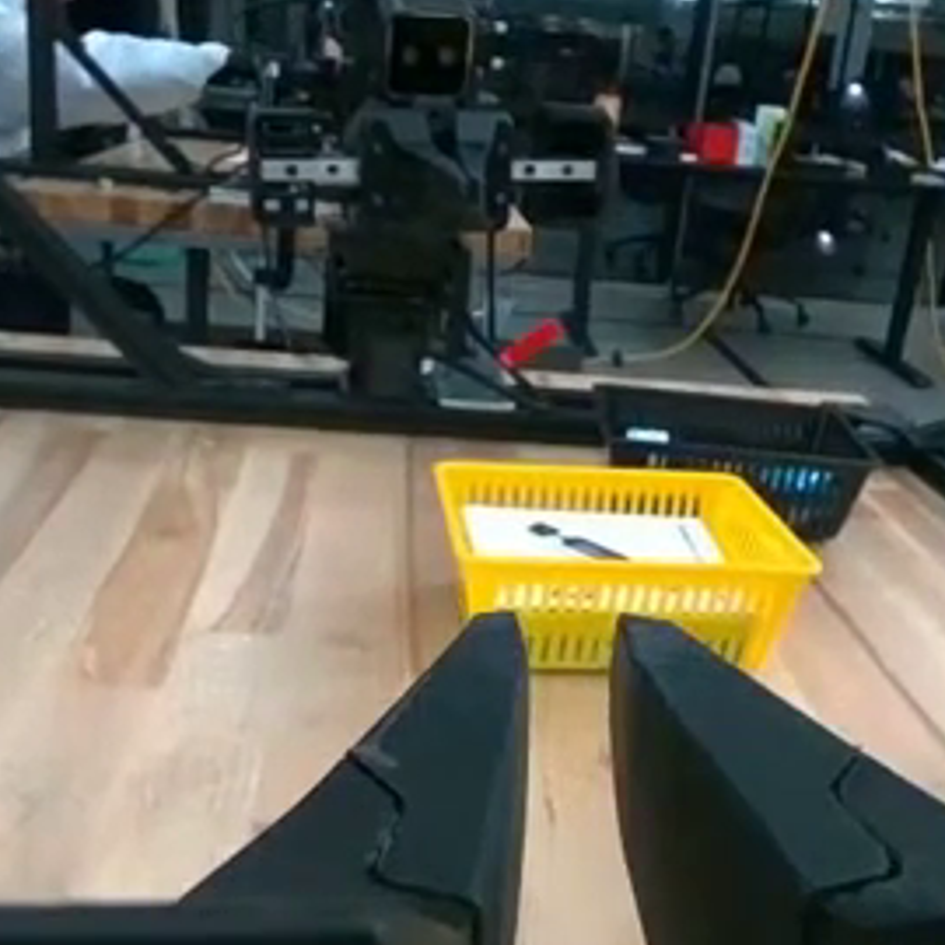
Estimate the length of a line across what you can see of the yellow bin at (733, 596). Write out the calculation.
Physical span ≈ 14.8 cm
Edge pixels: (460, 567), (817, 567)
Span in the image = 817 - 460 = 357 px
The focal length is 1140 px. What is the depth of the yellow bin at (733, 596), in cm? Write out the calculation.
Distance = focal length * physical span / span in the image = 1140 * 14.8 / 357 = 47.3 cm
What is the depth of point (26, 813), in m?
0.366
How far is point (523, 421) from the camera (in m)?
0.764
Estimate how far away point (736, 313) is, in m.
4.565
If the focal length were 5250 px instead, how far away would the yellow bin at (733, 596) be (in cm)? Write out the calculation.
Distance = focal length * physical span / span in the image = 5250 * 14.8 / 357 = 217.6 cm
